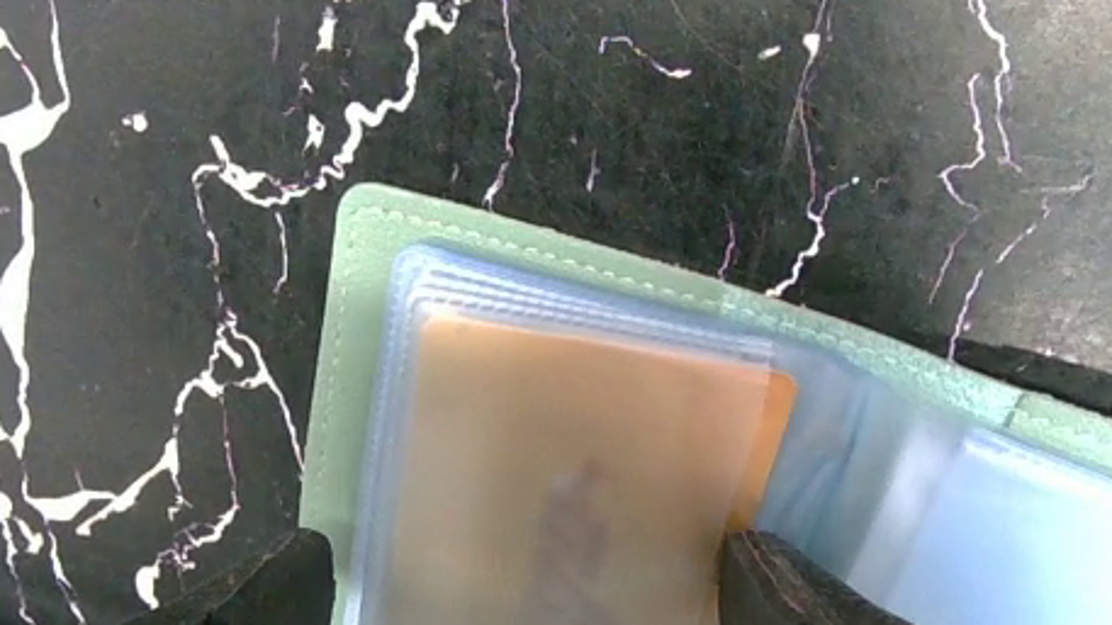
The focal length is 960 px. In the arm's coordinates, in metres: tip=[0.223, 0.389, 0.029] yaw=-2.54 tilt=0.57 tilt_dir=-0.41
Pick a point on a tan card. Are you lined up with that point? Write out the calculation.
Tan card: pixel (577, 468)
Going straight down, the gripper lands at: (525, 548)
Gap right in the image ≈ 0.007 m
Gap up in the image ≈ 0.014 m
Image right, in the arm's axes = (cos(yaw), sin(yaw)) = (cos(-2.54), sin(-2.54)) = (-0.824, -0.566)
Image up, in the arm's axes = (-sin(yaw), cos(yaw)) = (0.566, -0.824)
Move = gap right · image right + gap up · image up = 0.007 · (-0.824, -0.566) + 0.014 · (0.566, -0.824) = (0.002, -0.015) m
Goal = tip + move = (0.223, 0.389) + (0.002, -0.015) = (0.225, 0.374) m
Length of the move = √(0.002² + (-0.015)²) = 0.015 m
Lined up (within 0.02 m)? 0.015 < 0.02, so yes
